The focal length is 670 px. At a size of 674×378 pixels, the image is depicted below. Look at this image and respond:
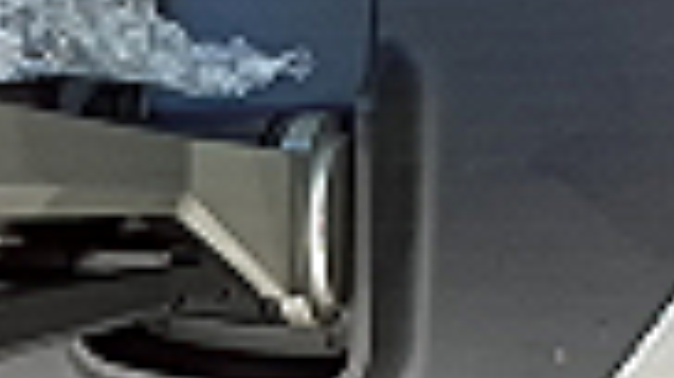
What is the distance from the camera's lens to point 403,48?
15.48 inches

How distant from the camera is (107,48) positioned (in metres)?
0.33

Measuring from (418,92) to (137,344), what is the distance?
0.855 ft

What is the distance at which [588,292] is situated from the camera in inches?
14.20

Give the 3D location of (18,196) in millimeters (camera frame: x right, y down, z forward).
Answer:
(-90, 2, 184)

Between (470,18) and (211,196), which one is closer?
(211,196)

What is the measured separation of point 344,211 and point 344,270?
0.105 feet

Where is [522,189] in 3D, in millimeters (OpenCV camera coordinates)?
(99, 0, 372)

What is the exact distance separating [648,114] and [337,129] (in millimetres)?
161

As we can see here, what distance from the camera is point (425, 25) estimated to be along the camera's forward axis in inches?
15.48

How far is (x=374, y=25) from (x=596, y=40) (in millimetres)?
123

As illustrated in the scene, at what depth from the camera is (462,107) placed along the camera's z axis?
383 mm

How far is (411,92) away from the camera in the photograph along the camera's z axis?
38.8 centimetres

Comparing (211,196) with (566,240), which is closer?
(211,196)

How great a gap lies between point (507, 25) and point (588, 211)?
0.11 m

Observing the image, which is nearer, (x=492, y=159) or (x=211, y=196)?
(x=211, y=196)

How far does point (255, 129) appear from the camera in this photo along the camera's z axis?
1.360 ft

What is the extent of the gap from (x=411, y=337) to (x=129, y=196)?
202 millimetres

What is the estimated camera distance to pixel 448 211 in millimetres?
379

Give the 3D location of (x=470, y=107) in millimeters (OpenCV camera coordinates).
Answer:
(74, -46, 382)

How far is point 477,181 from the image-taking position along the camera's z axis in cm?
37.7
